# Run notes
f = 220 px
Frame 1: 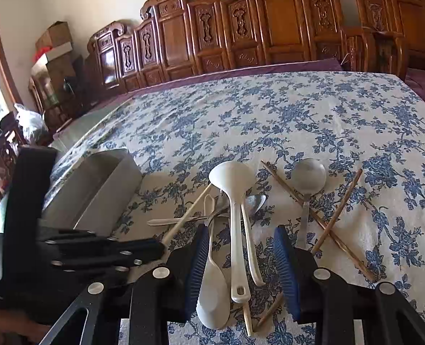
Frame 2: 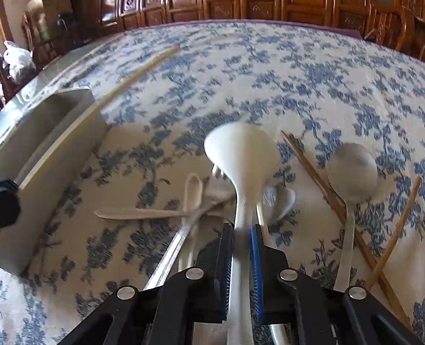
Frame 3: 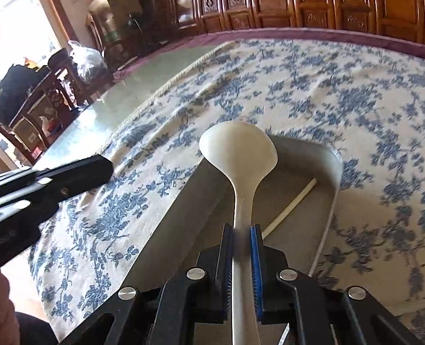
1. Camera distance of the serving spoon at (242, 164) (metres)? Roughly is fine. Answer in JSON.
{"result_m": 0.14}
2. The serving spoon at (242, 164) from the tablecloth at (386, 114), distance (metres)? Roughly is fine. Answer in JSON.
{"result_m": 0.26}
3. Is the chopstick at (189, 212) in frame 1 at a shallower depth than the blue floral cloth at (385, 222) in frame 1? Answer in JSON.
{"result": false}
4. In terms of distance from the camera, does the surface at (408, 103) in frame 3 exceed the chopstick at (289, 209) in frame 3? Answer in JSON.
{"result": true}
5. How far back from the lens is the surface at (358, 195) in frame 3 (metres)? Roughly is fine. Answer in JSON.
{"result_m": 0.18}
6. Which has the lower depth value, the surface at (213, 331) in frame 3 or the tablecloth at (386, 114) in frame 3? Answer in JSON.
{"result": "surface at (213, 331) in frame 3"}
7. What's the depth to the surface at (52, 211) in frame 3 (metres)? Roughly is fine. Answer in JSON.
{"result_m": 0.10}
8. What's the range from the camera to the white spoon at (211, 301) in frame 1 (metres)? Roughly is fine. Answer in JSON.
{"result_m": 0.16}
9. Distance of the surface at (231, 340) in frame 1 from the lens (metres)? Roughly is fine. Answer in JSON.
{"result_m": 0.14}
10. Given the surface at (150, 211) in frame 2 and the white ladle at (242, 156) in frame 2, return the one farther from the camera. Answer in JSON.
{"result": "surface at (150, 211) in frame 2"}
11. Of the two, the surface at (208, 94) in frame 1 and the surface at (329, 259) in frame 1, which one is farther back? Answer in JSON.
{"result": "surface at (208, 94) in frame 1"}
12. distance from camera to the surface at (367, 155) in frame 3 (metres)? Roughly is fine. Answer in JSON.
{"result_m": 0.21}
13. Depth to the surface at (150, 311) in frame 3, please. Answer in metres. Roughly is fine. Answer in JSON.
{"result_m": 0.07}
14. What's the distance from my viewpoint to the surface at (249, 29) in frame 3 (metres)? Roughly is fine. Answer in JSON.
{"result_m": 1.15}
